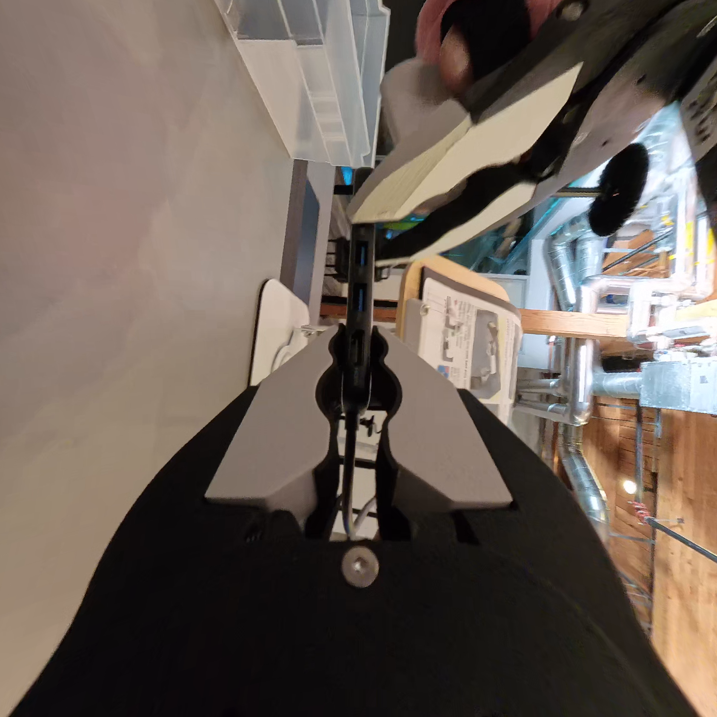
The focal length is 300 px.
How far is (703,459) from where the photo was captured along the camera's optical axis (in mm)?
2328

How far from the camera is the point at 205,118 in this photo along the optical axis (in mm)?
225

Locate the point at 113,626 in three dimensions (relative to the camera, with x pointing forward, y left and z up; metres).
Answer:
(0.046, 0.037, -0.040)

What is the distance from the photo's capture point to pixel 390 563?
0.05m

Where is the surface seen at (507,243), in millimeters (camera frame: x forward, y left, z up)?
(4727, -2313, 1797)

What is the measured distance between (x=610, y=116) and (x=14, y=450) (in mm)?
292

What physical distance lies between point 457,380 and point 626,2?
0.34m

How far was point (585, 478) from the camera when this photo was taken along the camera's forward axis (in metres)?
2.88

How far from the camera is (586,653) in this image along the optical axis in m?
0.04

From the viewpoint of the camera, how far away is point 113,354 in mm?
171

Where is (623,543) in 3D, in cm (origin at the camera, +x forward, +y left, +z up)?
(328.2, -284.6, -198.4)

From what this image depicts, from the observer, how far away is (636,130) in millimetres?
145

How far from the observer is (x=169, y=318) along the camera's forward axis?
0.21 meters

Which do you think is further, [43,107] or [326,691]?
[43,107]

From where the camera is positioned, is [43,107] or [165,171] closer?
[43,107]

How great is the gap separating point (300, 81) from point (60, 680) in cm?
36.8

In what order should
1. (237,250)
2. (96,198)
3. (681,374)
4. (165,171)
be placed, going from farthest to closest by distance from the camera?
(681,374) > (237,250) > (165,171) > (96,198)

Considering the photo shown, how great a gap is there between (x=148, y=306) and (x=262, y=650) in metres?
0.20

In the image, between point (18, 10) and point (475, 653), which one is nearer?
point (475, 653)

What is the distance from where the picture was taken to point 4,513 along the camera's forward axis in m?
0.13

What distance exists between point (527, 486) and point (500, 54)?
14.4 centimetres

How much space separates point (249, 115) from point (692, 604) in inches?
151.71

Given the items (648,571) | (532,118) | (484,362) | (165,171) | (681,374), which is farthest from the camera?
(648,571)
